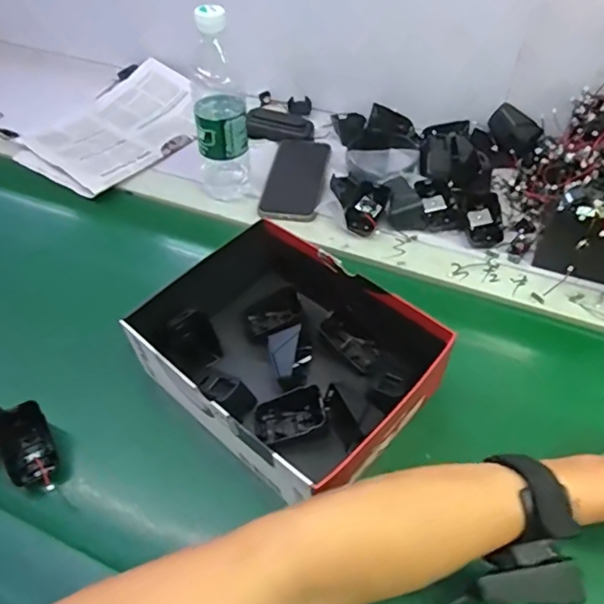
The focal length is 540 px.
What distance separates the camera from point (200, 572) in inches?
10.79

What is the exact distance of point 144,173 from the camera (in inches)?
30.35

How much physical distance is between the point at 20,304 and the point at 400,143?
2.730 ft

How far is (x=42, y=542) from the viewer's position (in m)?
0.482

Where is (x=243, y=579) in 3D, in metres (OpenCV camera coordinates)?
(-0.029, 0.140, 0.272)

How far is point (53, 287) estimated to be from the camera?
42.33 inches

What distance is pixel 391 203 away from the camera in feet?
2.234

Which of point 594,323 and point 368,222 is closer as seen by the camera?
point 594,323

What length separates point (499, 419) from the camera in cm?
59.6

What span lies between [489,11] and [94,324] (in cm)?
101.3

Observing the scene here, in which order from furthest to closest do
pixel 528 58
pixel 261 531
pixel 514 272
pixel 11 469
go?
pixel 528 58, pixel 514 272, pixel 11 469, pixel 261 531

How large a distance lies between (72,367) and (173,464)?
31.9cm

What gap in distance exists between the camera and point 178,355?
0.552 meters

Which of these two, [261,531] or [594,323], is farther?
[594,323]

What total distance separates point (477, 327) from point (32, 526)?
1.560 feet

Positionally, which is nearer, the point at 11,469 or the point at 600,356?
the point at 11,469

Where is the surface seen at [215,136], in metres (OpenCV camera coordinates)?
(-0.104, -0.199, 0.649)

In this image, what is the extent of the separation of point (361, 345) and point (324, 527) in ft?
0.919

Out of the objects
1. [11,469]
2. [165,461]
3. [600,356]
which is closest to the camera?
[11,469]

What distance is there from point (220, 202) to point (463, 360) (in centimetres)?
37.2

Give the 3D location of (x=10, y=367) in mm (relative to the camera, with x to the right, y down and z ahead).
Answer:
(-654, 147, 1206)

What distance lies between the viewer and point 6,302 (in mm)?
1111

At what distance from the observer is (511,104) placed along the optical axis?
2.403 ft
